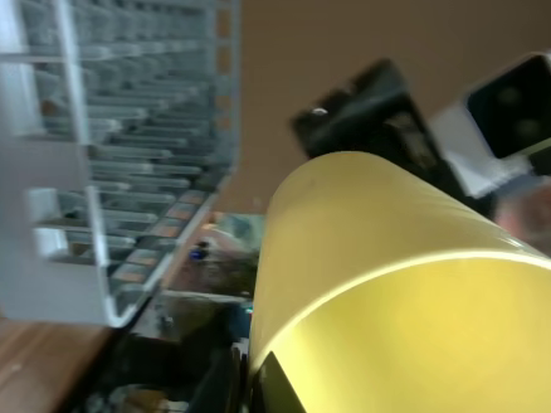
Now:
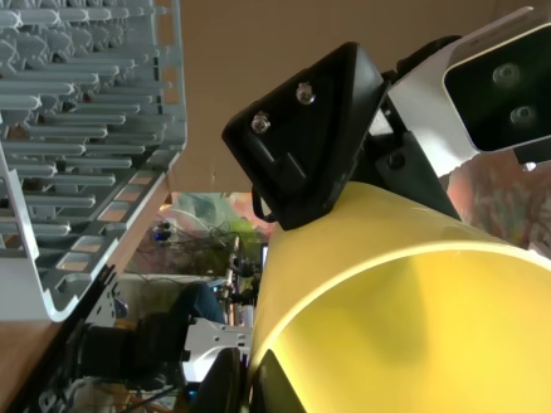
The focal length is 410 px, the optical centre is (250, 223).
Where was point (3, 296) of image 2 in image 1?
[71, 300]
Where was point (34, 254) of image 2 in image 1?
[103, 262]
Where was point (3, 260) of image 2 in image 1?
[73, 266]
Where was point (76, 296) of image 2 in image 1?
[130, 304]
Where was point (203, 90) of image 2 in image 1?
[253, 116]
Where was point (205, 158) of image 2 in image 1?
[252, 181]
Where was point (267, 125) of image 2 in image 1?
moved
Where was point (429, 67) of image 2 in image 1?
moved
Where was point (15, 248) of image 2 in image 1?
[86, 256]
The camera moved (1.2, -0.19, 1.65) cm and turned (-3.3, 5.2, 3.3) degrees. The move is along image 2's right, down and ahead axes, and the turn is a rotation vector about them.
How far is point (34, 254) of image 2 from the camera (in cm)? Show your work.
Match in image 1: (103, 262)
Lens distortion: small
Without the rotation = (103, 262) rotated by (3.3, -5.2, -3.3) degrees = (62, 249)
Shift in x = 62 - 34 = 28 px
Pixels from centre = 62 - 250 = -188 px
Depth = (focal length * move right - pixels from centre * move ahead) / shift = (410 * 1.2 - (-188) * 1.65) / 28 = (492 - (-310.2)) / 28 = 802.2 / 28 = 28.7 cm
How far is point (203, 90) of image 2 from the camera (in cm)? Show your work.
Match in image 1: (253, 116)
Lens distortion: small
Without the rotation = (253, 116) rotated by (3.3, -5.2, -3.3) degrees = (208, 91)
Shift in x = 208 - 203 = 5 px, too small to triangulate
Depth: about 89.3 cm
